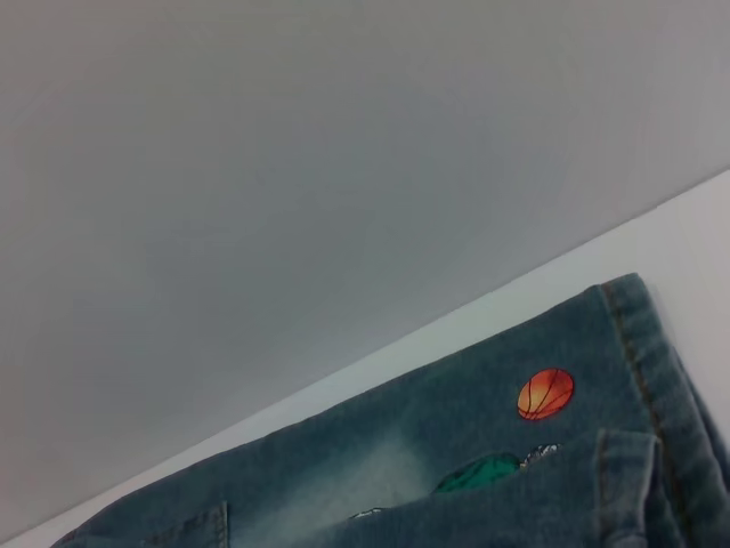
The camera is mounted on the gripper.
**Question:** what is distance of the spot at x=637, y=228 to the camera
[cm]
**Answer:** Approximately 35.5 cm.

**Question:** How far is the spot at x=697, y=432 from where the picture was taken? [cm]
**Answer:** Approximately 23.5 cm.

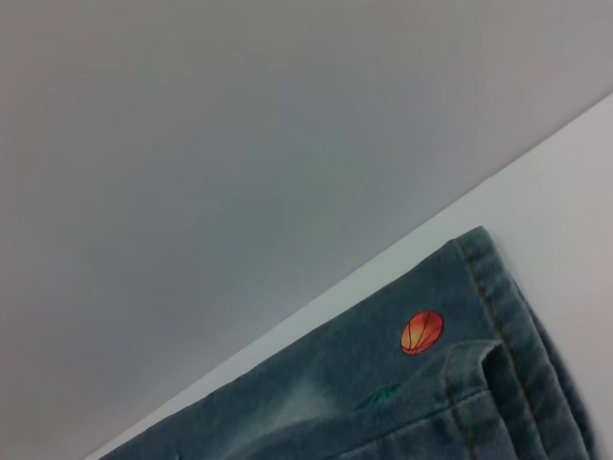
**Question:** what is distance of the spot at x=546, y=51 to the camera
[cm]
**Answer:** Approximately 33.0 cm.

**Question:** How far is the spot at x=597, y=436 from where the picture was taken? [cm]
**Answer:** Approximately 20.4 cm.

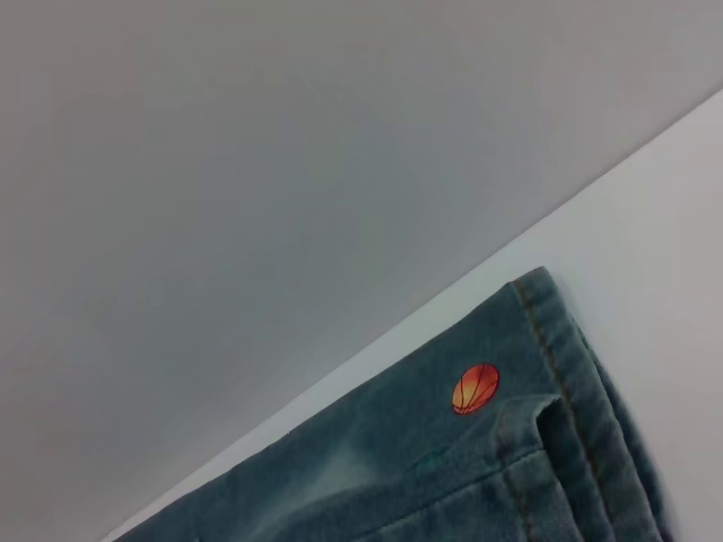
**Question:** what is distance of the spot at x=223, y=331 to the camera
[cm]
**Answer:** Approximately 43.4 cm.

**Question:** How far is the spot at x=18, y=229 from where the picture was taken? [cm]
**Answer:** Approximately 38.5 cm.

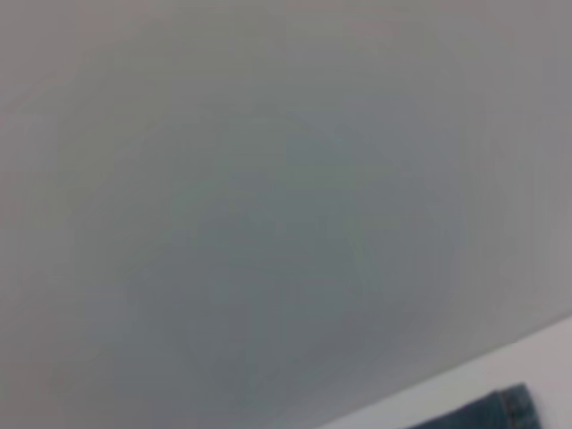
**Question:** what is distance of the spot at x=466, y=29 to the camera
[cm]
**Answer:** Approximately 30.9 cm.

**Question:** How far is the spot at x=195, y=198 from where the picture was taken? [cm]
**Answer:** Approximately 39.0 cm.

